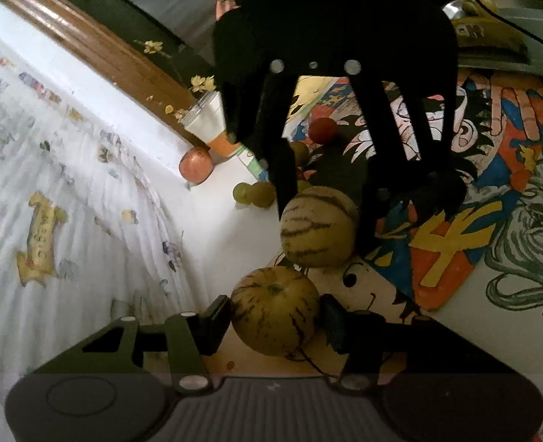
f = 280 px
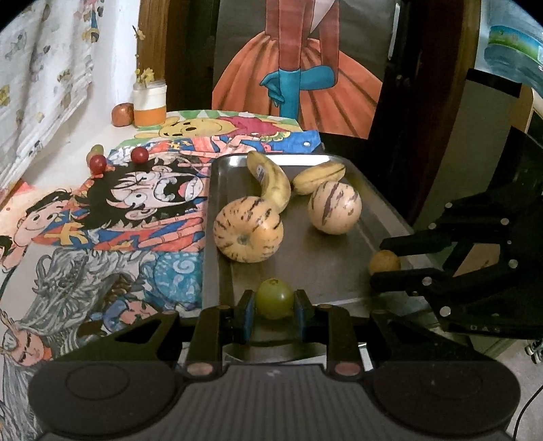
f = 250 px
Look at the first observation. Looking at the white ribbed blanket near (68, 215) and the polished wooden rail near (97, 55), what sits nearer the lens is the white ribbed blanket.
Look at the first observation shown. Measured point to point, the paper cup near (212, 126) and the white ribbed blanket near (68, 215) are 31.3 cm apart.
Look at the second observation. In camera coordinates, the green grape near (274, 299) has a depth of 14.9 cm.
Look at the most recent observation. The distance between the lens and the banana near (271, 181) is 25.7 cm.
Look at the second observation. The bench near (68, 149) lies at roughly 35.2 cm from the camera.
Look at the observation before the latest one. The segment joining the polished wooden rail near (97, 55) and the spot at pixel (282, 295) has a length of 54.1 cm.
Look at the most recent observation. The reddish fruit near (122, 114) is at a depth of 46.7 cm.
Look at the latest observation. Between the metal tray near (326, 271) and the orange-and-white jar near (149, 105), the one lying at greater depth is the orange-and-white jar.
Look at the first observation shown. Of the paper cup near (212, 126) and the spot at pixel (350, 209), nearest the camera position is the spot at pixel (350, 209).
